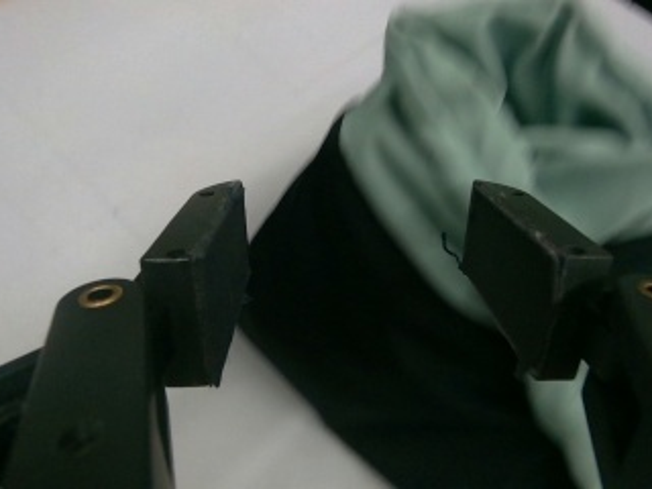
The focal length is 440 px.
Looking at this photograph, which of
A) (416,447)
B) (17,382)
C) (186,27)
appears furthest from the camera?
(186,27)

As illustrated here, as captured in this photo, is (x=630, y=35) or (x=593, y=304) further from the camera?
(x=630, y=35)

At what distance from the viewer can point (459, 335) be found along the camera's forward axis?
0.717ft

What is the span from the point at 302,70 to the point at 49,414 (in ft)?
1.039

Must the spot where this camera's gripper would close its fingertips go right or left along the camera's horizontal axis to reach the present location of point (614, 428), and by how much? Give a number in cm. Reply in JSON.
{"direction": "right", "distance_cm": 3.9}

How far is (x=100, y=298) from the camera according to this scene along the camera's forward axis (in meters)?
0.077

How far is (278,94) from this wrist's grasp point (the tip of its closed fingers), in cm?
23.8

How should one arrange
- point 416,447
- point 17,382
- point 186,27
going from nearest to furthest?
1. point 17,382
2. point 416,447
3. point 186,27

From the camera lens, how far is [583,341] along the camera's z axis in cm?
8.1

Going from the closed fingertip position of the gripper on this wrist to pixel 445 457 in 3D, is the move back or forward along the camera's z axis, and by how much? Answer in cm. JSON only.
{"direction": "forward", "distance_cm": 11.3}

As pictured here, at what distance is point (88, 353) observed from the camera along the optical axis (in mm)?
64

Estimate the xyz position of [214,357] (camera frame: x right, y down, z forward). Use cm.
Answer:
(-2.2, 2.2, 8.7)

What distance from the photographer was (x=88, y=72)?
0.304 meters

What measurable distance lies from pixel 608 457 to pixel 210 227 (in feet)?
0.265

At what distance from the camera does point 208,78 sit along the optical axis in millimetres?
315

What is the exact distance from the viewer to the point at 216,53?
12.88 inches

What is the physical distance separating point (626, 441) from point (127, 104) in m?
0.316

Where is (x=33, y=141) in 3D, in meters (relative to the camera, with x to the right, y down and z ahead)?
(-0.181, -0.064, 0.275)

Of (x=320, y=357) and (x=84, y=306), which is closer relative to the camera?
(x=84, y=306)

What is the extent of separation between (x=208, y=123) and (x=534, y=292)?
0.852ft

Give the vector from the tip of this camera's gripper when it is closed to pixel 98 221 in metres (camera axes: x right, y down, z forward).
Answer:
(-0.138, -0.009, 0.150)

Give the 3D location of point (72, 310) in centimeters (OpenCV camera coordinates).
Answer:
(-4.2, 1.1, 7.3)

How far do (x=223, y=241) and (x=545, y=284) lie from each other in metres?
0.064

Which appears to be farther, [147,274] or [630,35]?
[630,35]

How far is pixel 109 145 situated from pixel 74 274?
0.286 feet

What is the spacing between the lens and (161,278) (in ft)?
0.255

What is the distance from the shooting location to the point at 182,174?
0.278 m
